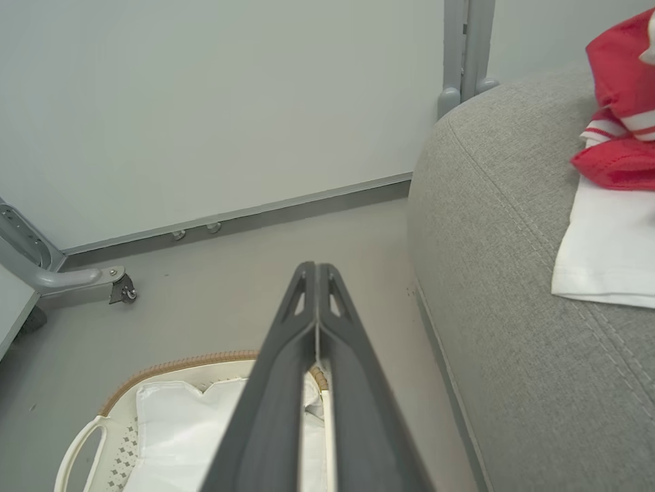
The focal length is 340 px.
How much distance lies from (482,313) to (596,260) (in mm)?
84

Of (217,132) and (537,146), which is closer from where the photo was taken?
(537,146)

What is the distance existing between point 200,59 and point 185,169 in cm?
21.7

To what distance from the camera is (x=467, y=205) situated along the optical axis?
11.47 inches

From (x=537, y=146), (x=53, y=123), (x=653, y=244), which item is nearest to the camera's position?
(x=653, y=244)

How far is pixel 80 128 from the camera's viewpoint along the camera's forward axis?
1.924 feet

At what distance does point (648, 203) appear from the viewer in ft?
0.650

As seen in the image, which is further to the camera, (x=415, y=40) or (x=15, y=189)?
(x=15, y=189)

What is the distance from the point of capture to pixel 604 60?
0.223 metres

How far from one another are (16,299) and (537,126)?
3.000ft

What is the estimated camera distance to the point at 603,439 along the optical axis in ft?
0.553

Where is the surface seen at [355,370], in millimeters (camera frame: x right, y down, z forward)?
(6, 25, 67)

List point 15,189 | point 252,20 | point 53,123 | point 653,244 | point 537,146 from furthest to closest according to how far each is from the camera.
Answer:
point 15,189 → point 53,123 → point 252,20 → point 537,146 → point 653,244

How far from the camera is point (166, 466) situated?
0.416 metres

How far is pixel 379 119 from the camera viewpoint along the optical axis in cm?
63.3

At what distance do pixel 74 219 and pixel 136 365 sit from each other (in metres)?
0.381

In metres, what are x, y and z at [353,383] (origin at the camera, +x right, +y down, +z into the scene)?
(0.005, 0.027, 0.066)

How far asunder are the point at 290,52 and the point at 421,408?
57.5 centimetres

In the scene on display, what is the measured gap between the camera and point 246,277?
70.6cm

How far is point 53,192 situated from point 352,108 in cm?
65.2

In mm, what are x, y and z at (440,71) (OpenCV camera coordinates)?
(194, -301, 585)

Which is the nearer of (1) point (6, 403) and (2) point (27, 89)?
(2) point (27, 89)

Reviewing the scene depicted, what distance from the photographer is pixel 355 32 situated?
1.740ft
